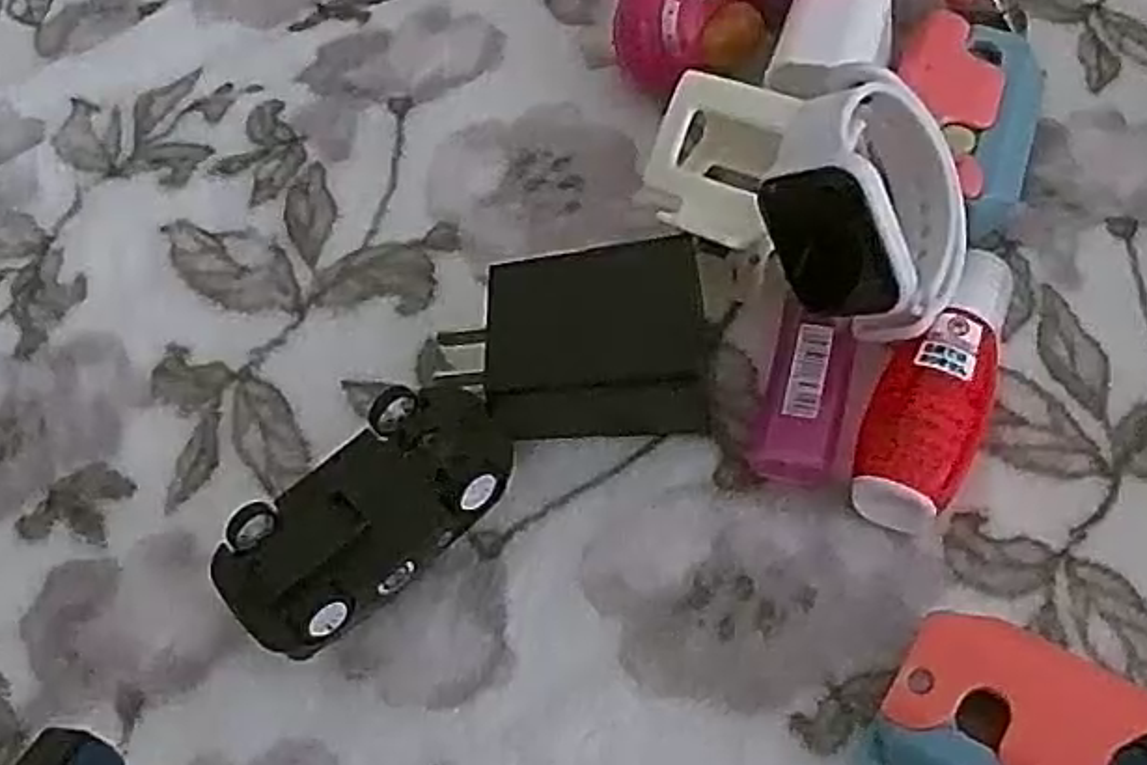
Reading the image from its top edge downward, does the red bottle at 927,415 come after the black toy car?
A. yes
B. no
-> B
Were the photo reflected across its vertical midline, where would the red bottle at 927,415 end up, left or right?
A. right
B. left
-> B
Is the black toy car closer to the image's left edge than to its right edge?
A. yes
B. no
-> A
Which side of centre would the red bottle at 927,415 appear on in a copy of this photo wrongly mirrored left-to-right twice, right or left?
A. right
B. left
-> A
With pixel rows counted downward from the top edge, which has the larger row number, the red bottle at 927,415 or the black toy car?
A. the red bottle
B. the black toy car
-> B
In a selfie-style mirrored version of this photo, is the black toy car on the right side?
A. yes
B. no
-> A
